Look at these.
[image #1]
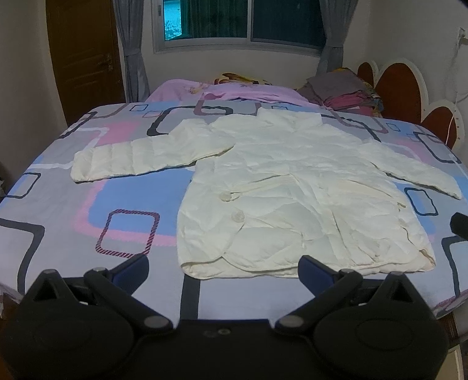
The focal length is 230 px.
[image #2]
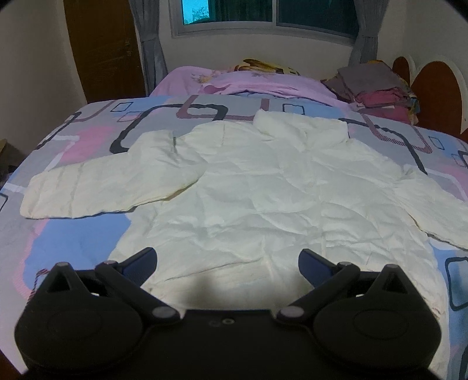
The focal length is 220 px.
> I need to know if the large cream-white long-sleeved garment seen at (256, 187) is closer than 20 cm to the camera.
no
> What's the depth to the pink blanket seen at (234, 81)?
76.0 cm
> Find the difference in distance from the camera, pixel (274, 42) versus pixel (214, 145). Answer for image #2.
101.3 cm
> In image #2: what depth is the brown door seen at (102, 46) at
145.8 cm
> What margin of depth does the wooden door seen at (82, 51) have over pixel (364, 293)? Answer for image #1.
149.3 cm
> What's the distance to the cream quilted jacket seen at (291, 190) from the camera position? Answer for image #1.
42.6 cm
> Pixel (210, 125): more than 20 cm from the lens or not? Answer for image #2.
yes
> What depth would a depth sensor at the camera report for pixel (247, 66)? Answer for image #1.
191.4 cm
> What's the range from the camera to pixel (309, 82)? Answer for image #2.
80.1 cm
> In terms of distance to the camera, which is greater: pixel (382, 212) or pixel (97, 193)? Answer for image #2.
pixel (97, 193)
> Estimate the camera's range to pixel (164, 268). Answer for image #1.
32.2 cm
